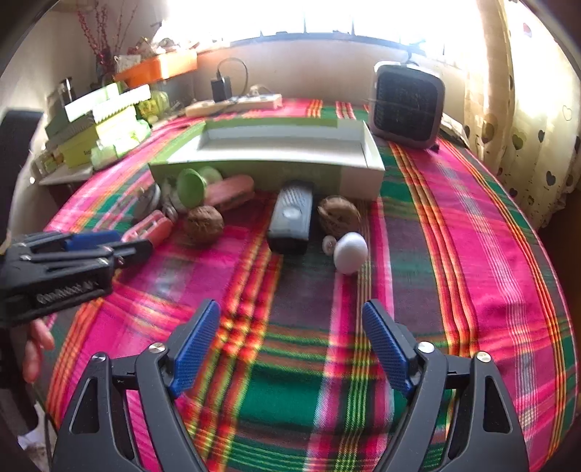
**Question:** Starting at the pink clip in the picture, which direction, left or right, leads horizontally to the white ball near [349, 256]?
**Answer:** Right

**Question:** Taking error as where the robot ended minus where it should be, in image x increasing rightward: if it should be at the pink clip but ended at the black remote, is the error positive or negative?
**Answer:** Positive

